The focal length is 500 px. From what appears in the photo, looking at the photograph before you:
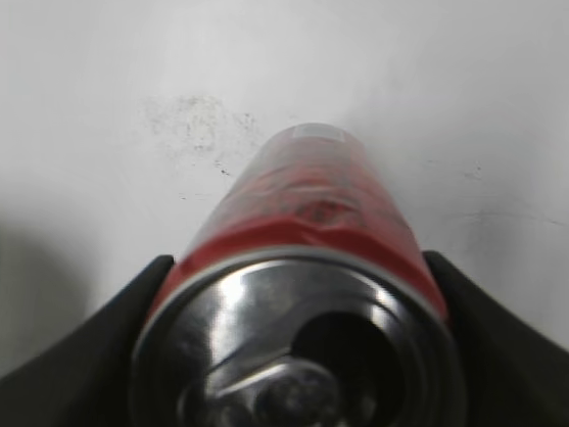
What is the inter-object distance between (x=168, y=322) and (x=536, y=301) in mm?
285

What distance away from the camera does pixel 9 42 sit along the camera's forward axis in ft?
0.960

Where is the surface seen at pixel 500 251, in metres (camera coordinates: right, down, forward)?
(0.131, 0.023, 0.302)

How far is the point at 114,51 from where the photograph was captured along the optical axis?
290mm

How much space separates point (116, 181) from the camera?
1.013 feet

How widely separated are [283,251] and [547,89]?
257 millimetres

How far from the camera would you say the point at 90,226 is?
0.317m

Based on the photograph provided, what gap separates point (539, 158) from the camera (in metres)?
0.287

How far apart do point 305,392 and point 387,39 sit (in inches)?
9.39

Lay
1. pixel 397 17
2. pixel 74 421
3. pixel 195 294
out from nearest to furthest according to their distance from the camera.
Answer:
pixel 74 421, pixel 195 294, pixel 397 17

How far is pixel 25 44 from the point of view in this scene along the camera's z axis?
292 millimetres

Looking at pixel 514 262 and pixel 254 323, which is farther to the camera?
pixel 514 262

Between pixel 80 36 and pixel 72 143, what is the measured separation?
6.2cm

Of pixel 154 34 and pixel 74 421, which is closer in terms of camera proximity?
pixel 74 421

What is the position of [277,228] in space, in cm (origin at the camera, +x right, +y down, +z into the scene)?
(-0.1, 0.3, 8.8)

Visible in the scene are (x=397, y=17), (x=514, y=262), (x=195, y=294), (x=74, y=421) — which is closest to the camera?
(x=74, y=421)

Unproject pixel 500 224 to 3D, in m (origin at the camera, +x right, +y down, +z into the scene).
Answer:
(0.129, 0.006, 0.298)

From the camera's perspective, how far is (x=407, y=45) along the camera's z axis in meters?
0.277

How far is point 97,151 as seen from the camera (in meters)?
0.305

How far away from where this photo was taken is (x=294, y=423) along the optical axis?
8.4 centimetres

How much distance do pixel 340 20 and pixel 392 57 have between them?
0.036m

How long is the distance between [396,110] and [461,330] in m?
0.212

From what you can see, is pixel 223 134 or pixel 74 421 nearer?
pixel 74 421
